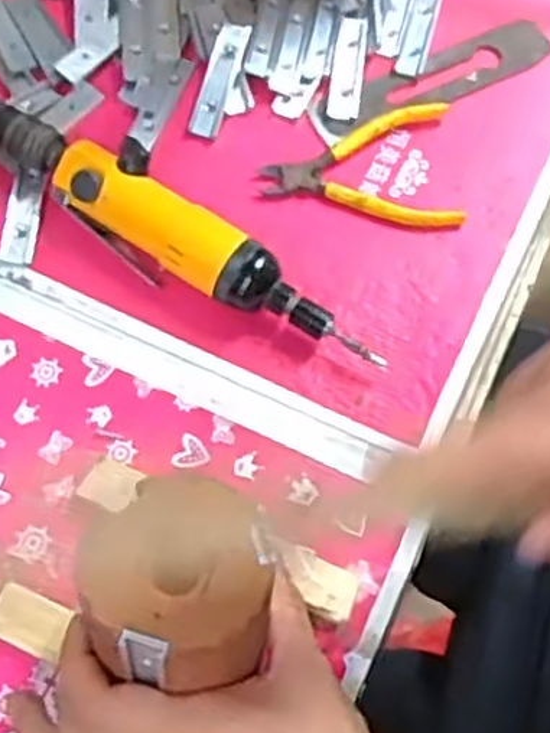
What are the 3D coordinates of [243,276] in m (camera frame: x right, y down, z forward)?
(-0.017, -0.050, 0.507)

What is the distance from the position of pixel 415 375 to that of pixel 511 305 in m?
0.076

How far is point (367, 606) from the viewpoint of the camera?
0.461 m

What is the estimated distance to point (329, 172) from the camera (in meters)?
0.560

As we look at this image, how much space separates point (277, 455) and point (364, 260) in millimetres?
131

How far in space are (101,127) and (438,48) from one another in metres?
0.228

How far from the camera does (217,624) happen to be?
0.352 metres

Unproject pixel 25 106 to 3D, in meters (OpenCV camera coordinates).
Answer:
(-0.156, -0.163, 0.577)

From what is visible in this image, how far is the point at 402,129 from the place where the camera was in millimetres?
574

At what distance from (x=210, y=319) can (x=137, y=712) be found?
0.227 m

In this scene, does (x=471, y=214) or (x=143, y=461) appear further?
(x=471, y=214)

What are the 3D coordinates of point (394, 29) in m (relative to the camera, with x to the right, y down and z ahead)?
(0.080, -0.224, 0.607)

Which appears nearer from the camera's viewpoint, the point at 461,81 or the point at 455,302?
the point at 455,302

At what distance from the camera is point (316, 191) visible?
21.91 inches

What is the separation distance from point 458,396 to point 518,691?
0.511 ft

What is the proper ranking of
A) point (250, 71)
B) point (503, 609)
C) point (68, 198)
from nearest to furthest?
point (503, 609)
point (68, 198)
point (250, 71)

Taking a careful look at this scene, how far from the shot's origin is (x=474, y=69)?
0.596 meters

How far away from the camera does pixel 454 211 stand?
548 millimetres

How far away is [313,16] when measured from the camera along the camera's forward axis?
1.988 ft

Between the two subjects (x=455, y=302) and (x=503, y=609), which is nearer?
(x=503, y=609)

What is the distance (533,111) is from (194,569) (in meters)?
0.386

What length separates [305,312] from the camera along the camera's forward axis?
1.666ft

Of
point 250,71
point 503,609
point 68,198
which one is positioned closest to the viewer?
point 503,609
